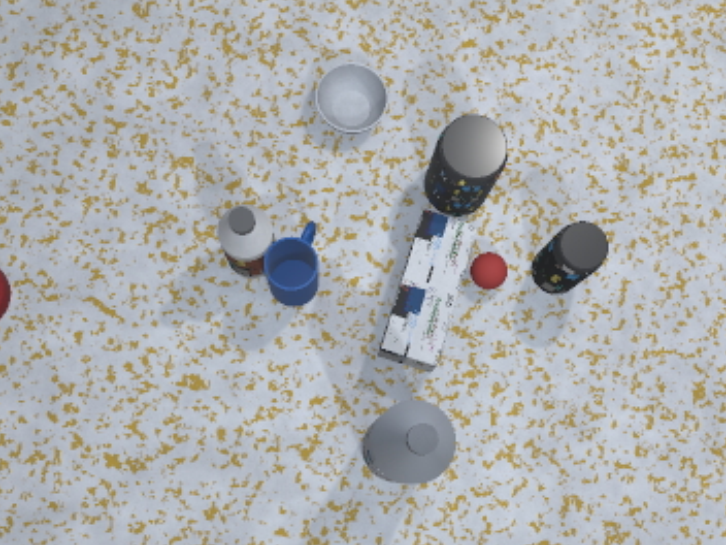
(1) distance from camera to the mug near (293,269)?
Solution: 116.5 centimetres
(2) Give me the depth of the bottle near (409,442).
Solution: 81.8 centimetres
(3) Which is the more faraway one, the bowl near (351,98) or the spot at pixel (487,178)?
Solution: The bowl near (351,98)
(4) Distance from the ball near (489,271) to the spot at pixel (262,248)?
Solution: 29.5 centimetres
(5) What's the distance from my viewpoint to the ball near (489,271)?
Solution: 113.2 centimetres
